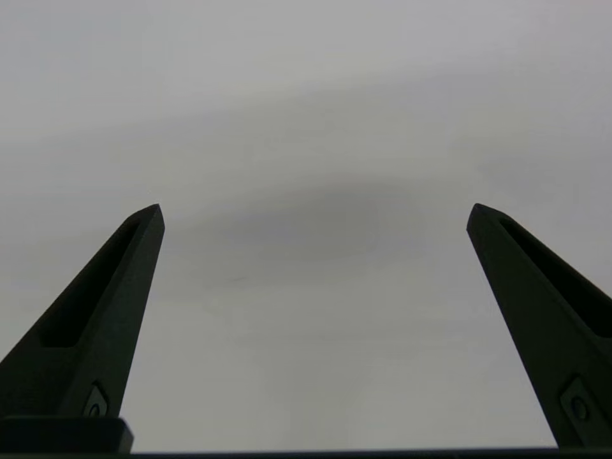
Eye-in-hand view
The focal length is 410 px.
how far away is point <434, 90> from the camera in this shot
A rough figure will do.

26 cm

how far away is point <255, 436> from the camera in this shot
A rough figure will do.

34 cm

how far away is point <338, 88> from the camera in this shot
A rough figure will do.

26 cm

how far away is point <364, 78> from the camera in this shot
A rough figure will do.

26 cm

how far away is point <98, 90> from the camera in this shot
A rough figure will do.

26 cm

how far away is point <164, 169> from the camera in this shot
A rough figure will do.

28 cm

